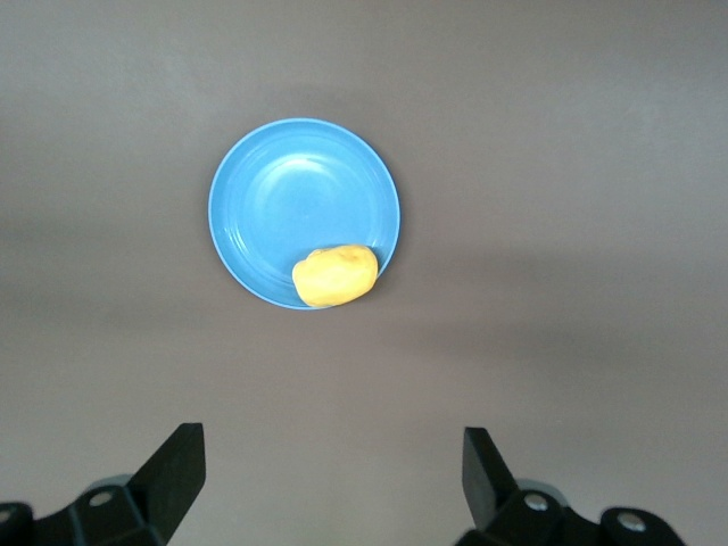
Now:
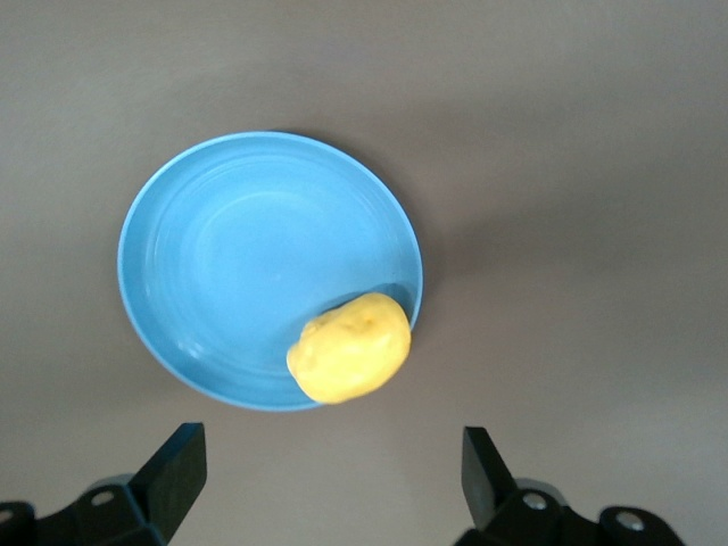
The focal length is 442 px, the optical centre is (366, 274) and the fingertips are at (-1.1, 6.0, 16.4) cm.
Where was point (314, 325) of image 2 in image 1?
[319, 250]
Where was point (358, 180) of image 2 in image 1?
[375, 170]
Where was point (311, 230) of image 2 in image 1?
[335, 191]
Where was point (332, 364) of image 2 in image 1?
[323, 274]
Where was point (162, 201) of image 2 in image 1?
[248, 151]
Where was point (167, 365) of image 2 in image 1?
[222, 255]
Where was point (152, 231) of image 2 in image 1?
[237, 168]
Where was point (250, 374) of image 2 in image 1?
[267, 279]
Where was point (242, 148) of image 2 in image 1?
[307, 129]
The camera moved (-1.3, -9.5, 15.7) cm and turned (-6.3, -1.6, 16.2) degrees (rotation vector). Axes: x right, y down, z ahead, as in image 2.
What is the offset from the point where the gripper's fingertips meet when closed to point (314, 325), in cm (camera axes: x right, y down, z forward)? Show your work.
Match in image 1: (319, 250)
Lens distortion: small
With the camera's turn undone = (319, 250) rotated by (6.3, 1.6, -16.2) degrees = (319, 214)
Parallax in y = 214 − 325 = -111 px
Pixels from centre = 214 − 274 = -60 px
Depth = (focal length × move down − pixels from centre × move ahead) / parallax = (442 × (-9.5) − (-60) × 15.7) / (-111) = (-4199 − (-942)) / (-111) = -3257 / (-111) = 29.3 cm
Right of the camera = (x − centre x) × depth / focal length = (314 − 366) × 29.3 / 442 = -3.4 cm
Down from the camera = (y − centre y) × depth / focal length = (325 − 274) × 29.3 / 442 = 3.4 cm
From the fingertips = (right, down, depth) − fingertips = (-3.4, 3.4, 29.3) − (-1.1, 6.0, 16.4) = (-2.3, -2.6, 12.9) cm
Is that point where the fingertips would close? no
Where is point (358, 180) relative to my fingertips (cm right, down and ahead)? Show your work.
Match in image 1: (375, 170)
Lens distortion: small
With the camera's turn undone = (375, 170) rotated by (6.3, 1.6, -16.2) degrees = (350, 118)
Parallax in y = 118 − 180 = -62 px
Pixels from centre = 118 − 274 = -156 px
Depth = (focal length × move down − pixels from centre × move ahead) / parallax = (442 × (-9.5) − (-156) × 15.7) / (-62) = (-4199 − (-2449.2)) / (-62) = -1749.8 / (-62) = 28.2 cm
Right of the camera = (x − centre x) × depth / focal length = (358 − 366) × 28.2 / 442 = -0.5 cm
Down from the camera = (y − centre y) × depth / focal length = (180 − 274) × 28.2 / 442 = -6.0 cm
From the fingertips = (right, down, depth) − fingertips = (-0.5, -6.0, 28.2) − (-1.1, 6.0, 16.4) = (0.6, -12.0, 11.8) cm
Is that point where the fingertips would close? no
